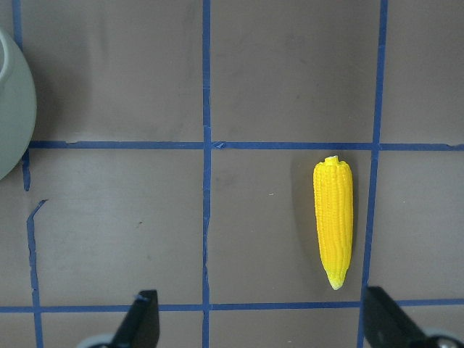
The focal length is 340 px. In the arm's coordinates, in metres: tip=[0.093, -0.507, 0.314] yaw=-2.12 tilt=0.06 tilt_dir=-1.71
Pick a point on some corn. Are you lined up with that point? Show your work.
Corn: pixel (332, 177)
Going straight down, the gripper lands at: (231, 199)
Error right in the image: about 0.128 m
Error up in the image: about 0.030 m
Image right, in the arm's axes = (cos(yaw), sin(yaw)) = (cos(-2.12), sin(-2.12)) = (-0.522, -0.853)
Image up, in the arm's axes = (-sin(yaw), cos(yaw)) = (0.853, -0.522)
Move = error right * image right + error up * image up = 0.128 * (-0.522, -0.853) + 0.030 * (0.853, -0.522) = (-0.041, -0.125) m
Goal = tip + move = (0.093, -0.507) + (-0.041, -0.125) = (0.052, -0.632) m
Length of the move = sqrt((-0.041)^2 + (-0.125)^2) = 0.132 m
Lined up (within 0.02 m)? 0.132 >= 0.02, so no
